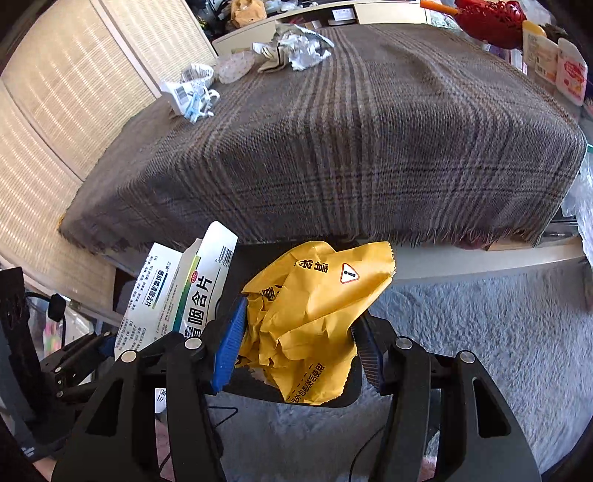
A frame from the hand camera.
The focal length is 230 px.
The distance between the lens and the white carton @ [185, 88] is 0.226 meters.
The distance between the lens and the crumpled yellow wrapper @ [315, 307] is 0.096 meters.
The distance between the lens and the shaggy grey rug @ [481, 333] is 0.316 meters.
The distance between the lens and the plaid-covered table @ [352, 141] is 0.138 meters.
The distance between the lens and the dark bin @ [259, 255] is 0.292 meters.
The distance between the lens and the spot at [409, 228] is 0.218 meters.
